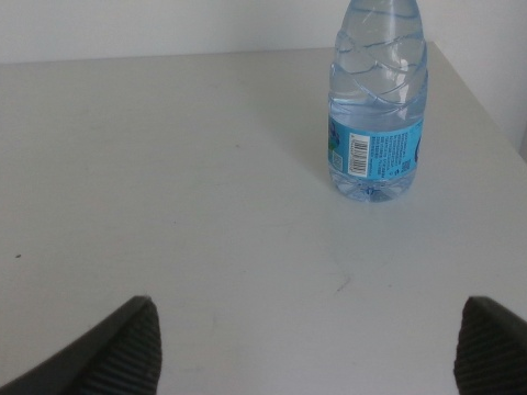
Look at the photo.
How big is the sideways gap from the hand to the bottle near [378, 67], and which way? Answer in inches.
2.0 in right.
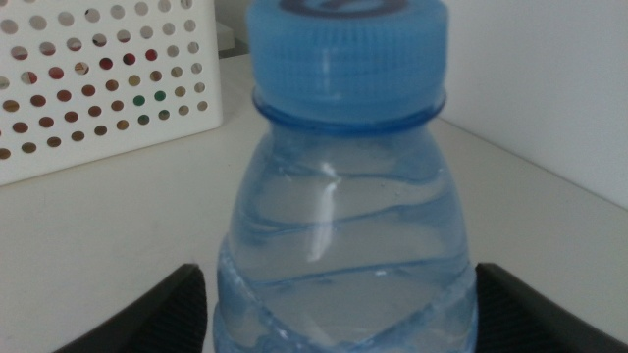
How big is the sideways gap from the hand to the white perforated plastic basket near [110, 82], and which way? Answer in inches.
6.1 in left.
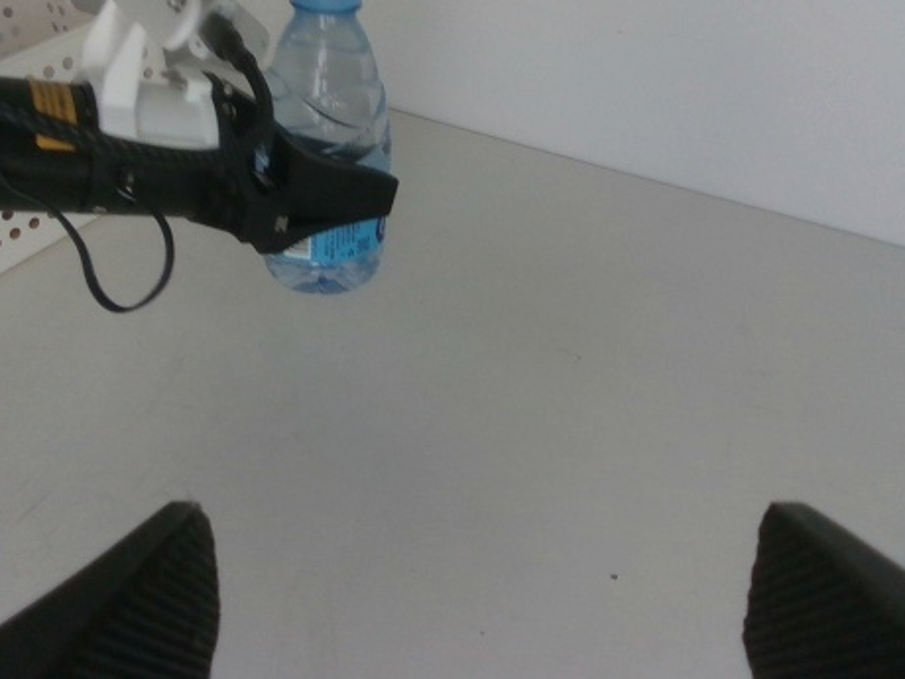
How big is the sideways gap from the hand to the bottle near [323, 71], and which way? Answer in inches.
2.4 in left.
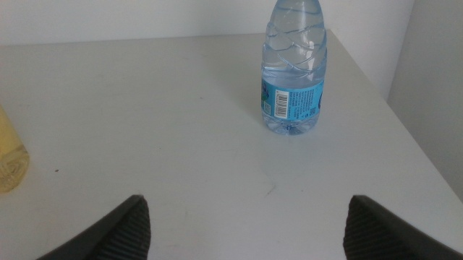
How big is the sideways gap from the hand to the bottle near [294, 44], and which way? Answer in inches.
2.0 in right.
